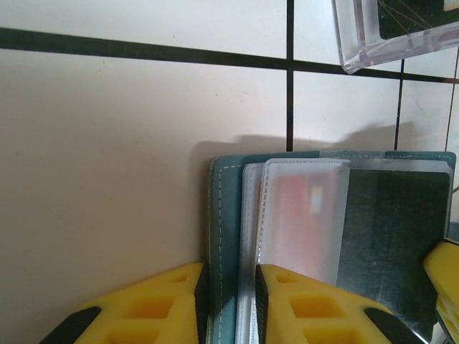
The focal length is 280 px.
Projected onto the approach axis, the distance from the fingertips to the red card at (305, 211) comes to 2.0 cm.
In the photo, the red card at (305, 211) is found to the right of the gripper.
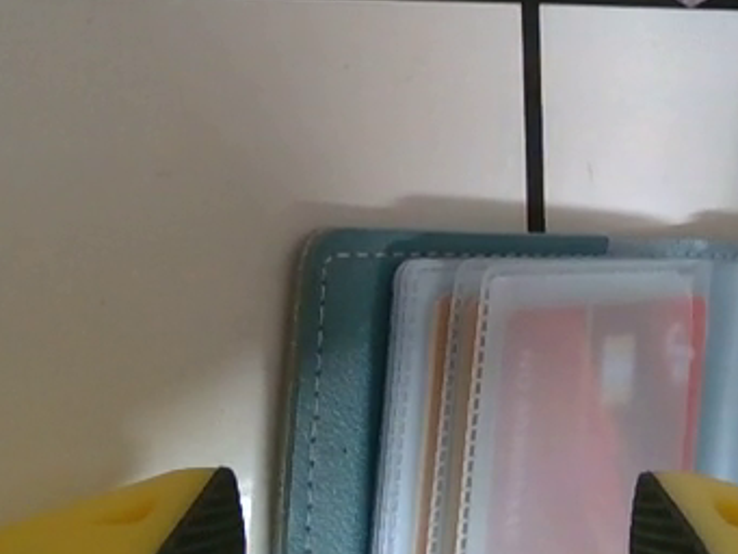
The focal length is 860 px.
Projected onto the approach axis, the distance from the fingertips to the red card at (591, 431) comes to 3.5 cm.
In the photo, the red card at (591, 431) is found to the right of the gripper.
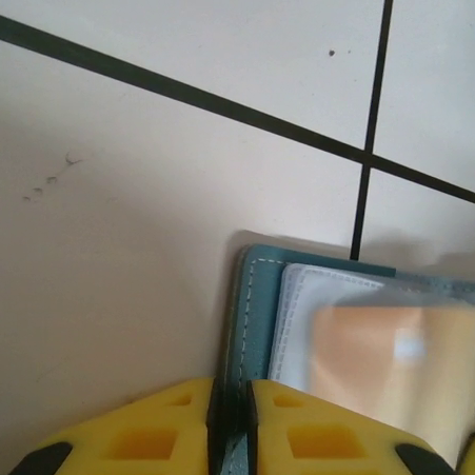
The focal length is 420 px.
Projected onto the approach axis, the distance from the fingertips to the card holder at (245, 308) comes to 1.0 cm.
